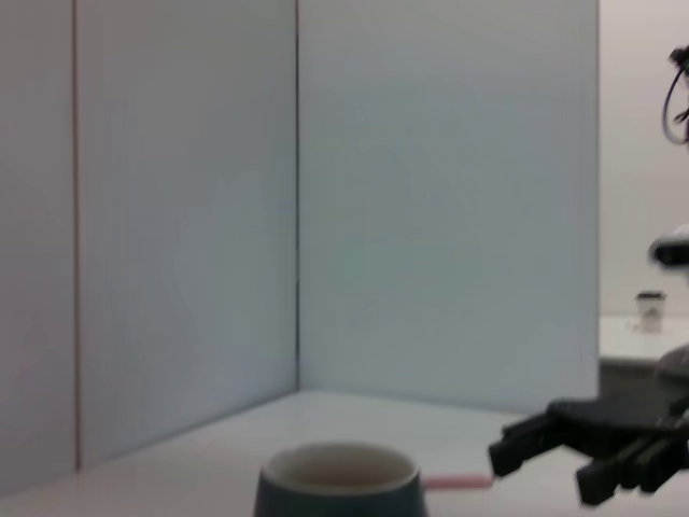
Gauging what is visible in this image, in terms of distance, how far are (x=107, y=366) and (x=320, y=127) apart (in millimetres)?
462

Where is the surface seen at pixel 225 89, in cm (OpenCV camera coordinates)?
(-13.3, -20.4, 78.2)

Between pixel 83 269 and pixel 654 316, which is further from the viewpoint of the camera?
pixel 654 316

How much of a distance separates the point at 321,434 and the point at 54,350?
0.294 metres

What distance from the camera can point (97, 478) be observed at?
1.909 feet

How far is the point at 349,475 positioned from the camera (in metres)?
0.342

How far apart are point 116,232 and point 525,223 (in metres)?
0.478

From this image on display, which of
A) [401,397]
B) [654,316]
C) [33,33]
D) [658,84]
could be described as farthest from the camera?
[658,84]

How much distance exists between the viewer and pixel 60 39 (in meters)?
0.570

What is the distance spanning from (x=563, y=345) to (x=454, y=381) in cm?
14.6

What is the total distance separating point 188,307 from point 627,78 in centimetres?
223.6

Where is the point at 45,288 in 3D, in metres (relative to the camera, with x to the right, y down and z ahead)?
(-0.248, 0.023, 0.563)

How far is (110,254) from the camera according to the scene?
62.6 centimetres

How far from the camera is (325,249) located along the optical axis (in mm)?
934

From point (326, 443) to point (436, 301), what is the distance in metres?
0.529

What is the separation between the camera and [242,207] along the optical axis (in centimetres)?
81.9

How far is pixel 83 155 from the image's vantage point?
59.5 centimetres

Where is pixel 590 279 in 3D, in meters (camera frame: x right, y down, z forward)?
(0.300, 0.022, 0.782)

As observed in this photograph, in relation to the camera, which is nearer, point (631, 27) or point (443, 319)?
point (443, 319)

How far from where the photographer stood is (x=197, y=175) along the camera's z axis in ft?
2.423

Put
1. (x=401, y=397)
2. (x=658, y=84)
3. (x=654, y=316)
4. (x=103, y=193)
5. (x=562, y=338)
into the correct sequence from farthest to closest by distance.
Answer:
(x=658, y=84) > (x=654, y=316) > (x=401, y=397) > (x=562, y=338) > (x=103, y=193)

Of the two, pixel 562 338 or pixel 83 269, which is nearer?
pixel 83 269

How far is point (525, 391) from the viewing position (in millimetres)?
817
